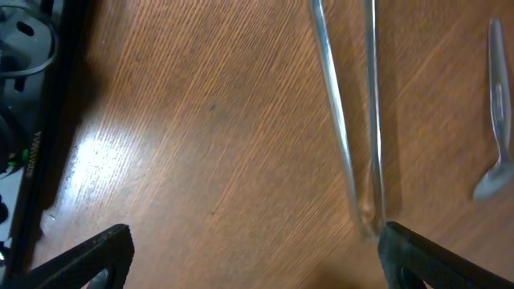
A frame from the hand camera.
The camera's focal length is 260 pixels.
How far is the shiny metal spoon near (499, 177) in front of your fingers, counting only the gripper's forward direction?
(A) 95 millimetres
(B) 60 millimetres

(A)

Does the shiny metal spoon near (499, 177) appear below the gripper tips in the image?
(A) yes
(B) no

(B)

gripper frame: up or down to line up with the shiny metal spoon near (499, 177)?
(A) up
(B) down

(B)

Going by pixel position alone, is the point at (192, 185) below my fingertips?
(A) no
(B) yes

(A)

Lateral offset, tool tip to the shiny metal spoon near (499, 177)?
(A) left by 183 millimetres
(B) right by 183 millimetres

(B)

